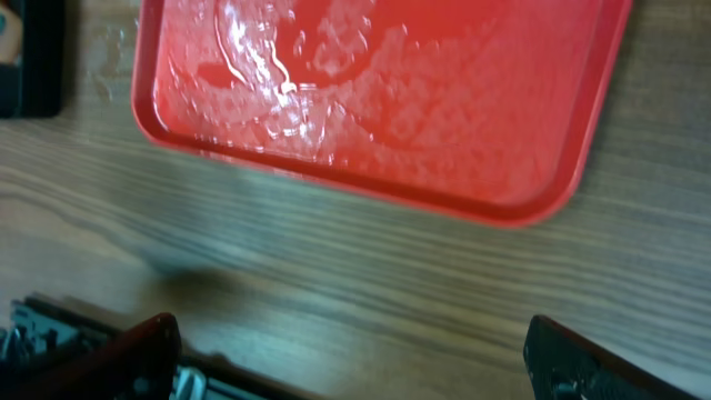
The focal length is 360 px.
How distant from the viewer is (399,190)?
299mm

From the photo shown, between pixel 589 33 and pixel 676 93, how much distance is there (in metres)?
0.068

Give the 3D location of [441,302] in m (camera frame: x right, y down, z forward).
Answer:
(0.073, 0.086, 0.296)

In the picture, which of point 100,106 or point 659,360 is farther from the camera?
point 100,106

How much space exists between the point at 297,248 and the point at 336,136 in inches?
4.28

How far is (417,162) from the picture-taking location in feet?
0.960

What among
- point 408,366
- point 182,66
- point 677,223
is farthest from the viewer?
point 182,66

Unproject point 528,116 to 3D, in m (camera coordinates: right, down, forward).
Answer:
(0.130, -0.061, 0.264)

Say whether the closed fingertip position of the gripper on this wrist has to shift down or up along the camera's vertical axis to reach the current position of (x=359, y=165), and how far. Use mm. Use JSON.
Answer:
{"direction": "up", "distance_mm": 63}

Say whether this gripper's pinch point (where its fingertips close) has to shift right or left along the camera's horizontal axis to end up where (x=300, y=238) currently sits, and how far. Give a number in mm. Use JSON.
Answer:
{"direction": "left", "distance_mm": 47}

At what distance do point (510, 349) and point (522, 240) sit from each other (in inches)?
3.43

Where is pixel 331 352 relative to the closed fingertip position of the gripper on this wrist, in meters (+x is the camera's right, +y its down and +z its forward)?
(-0.019, 0.107, 0.236)

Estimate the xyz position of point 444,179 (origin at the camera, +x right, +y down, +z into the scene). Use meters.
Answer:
(0.074, -0.015, 0.287)

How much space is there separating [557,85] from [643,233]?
12.0cm

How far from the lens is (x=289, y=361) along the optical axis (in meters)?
0.346

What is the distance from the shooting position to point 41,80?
393mm

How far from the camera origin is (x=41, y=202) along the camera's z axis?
0.441 m

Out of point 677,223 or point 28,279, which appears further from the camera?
point 28,279

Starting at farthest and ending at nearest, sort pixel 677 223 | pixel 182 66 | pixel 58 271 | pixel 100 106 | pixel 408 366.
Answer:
pixel 58 271 > pixel 100 106 > pixel 182 66 > pixel 408 366 > pixel 677 223

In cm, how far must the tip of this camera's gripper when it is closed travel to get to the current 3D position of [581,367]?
5.2

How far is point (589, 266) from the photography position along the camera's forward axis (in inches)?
10.24

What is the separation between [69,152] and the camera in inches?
16.52

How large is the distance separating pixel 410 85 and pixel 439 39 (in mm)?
40

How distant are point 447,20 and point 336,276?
0.230 metres

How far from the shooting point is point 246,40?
0.333 m

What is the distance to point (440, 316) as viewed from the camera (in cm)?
29.7

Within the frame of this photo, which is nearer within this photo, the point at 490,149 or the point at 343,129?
the point at 490,149
